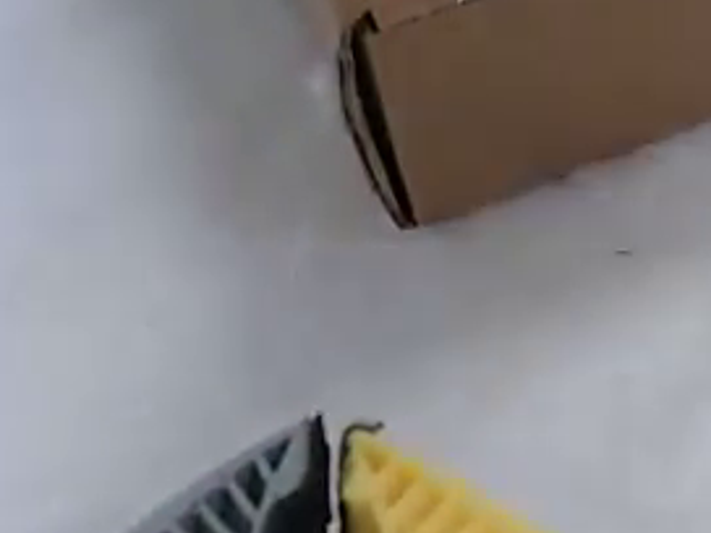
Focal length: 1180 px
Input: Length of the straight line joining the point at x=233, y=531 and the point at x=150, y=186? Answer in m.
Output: 0.120 m
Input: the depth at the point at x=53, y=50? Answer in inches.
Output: 9.9 in
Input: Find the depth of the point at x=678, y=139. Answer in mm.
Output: 209 mm
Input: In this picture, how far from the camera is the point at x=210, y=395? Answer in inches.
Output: 7.9 in
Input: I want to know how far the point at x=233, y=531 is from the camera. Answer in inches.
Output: 4.6 in
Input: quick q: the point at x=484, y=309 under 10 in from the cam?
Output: yes
